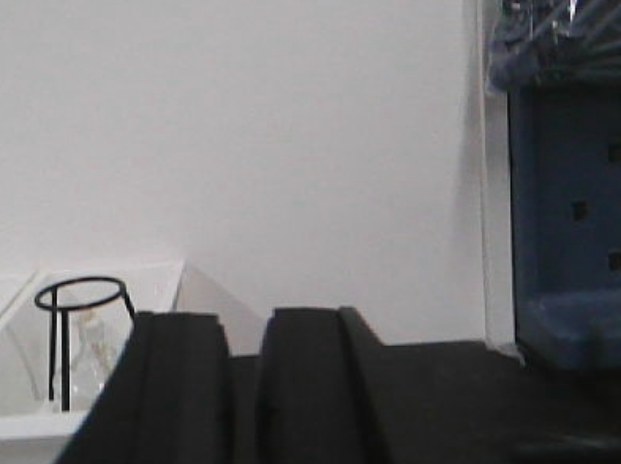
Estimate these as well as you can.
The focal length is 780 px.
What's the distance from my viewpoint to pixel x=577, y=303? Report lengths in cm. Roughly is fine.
81 centimetres
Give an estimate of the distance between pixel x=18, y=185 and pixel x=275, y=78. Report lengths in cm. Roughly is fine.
29 centimetres
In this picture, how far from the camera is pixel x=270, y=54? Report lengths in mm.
778 millimetres
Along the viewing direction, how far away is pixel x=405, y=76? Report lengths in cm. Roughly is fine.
79 centimetres
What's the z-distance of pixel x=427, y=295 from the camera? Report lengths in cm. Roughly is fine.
86 centimetres
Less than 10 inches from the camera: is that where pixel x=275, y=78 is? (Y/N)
N
